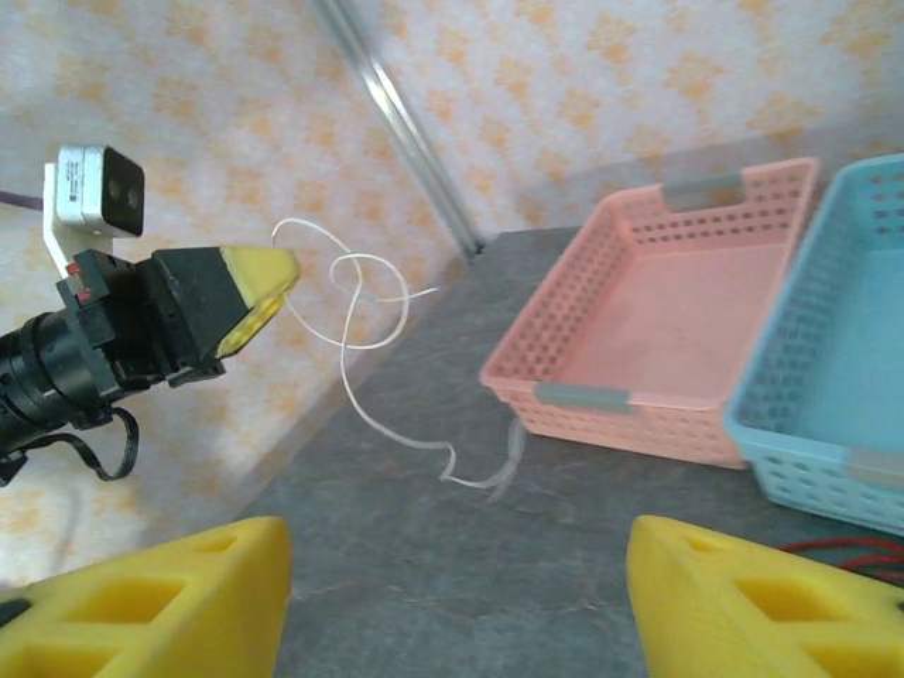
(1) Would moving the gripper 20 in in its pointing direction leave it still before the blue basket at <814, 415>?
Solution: No.
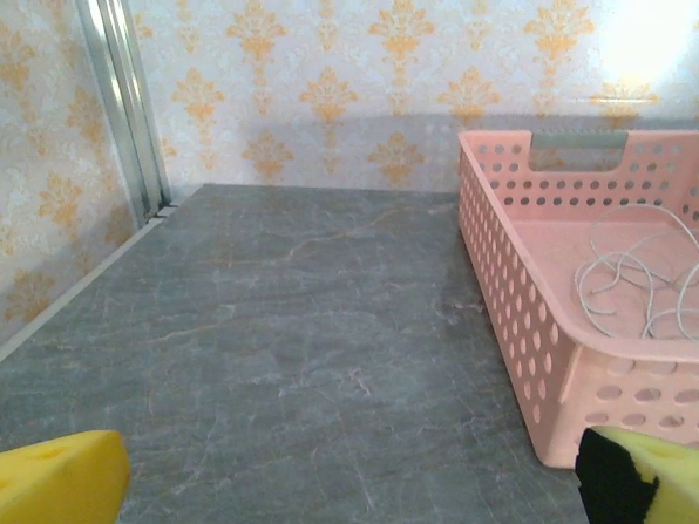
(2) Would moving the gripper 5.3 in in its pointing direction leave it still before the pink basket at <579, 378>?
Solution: No.
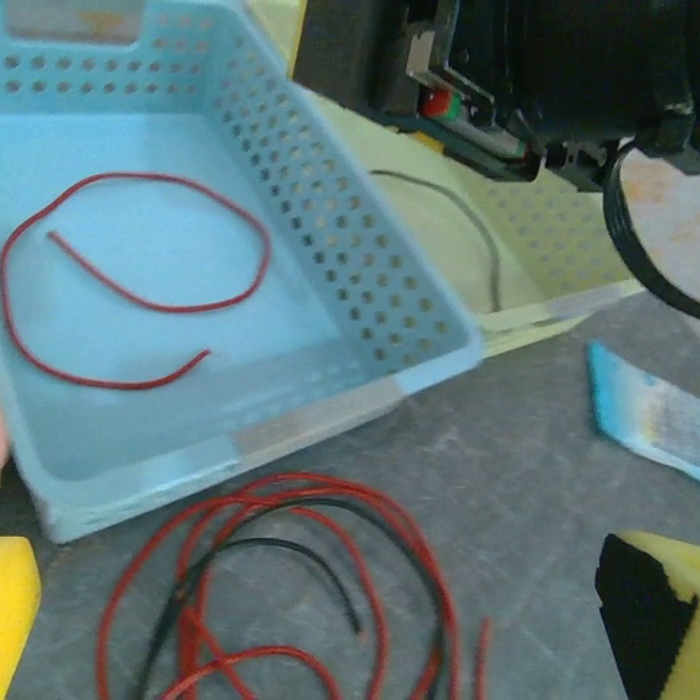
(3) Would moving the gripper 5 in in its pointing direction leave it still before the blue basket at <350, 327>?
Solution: Yes.
